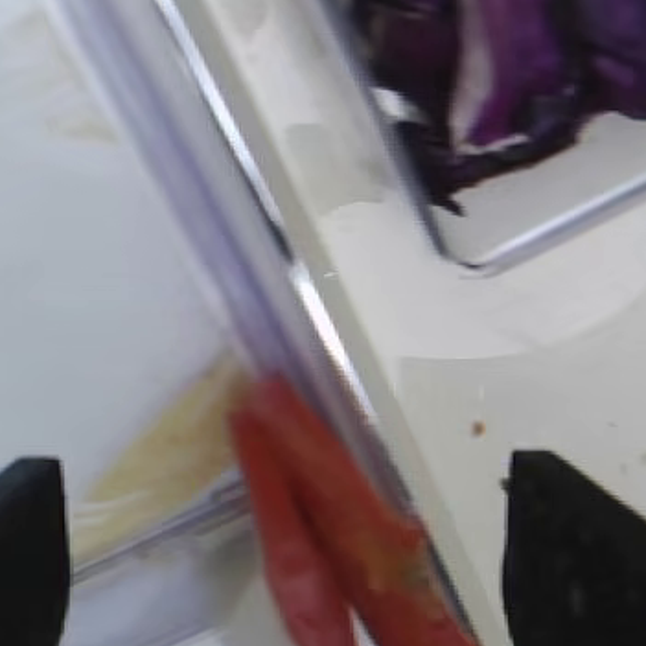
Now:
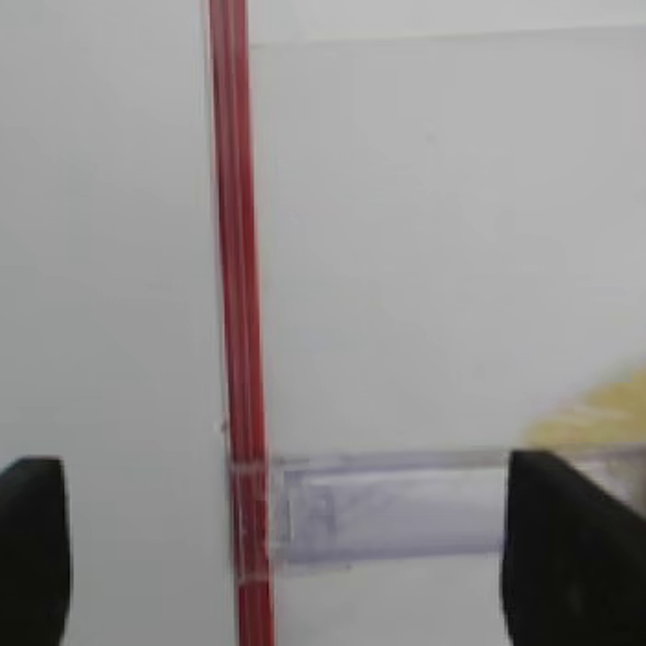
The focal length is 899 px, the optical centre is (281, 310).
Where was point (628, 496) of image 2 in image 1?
[193, 571]
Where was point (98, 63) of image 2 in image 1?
out of view
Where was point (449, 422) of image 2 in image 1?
out of view
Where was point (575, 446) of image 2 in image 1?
[104, 549]
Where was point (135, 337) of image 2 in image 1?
out of view
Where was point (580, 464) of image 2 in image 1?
[122, 564]
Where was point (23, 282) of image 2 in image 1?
out of view
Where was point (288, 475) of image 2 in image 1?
out of view
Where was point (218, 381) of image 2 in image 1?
out of view
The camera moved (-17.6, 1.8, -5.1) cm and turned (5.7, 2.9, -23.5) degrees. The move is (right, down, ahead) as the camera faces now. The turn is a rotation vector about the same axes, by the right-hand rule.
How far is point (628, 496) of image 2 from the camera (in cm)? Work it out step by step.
In image 1: (193, 571)
Lens distortion: small
Without the rotation = (193, 571) rotated by (-5.7, -2.9, 23.5) degrees = (25, 602)
Shift in x = 25 − 628 = -603 px
Pixels from centre = 25 − 281 = -256 px
Depth = (focal length × move right − pixels from centre × move ahead) ÷ shift = (899 × (-17.6) − (-256) × (-5.1)) ÷ (-603) = (-15822.4 − 1305.6) ÷ (-603) = -17128 ÷ (-603) = 28.4 cm
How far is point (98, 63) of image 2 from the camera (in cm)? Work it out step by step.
In image 1: out of view, so can't triangulate
Depth ≈ 24.8 cm
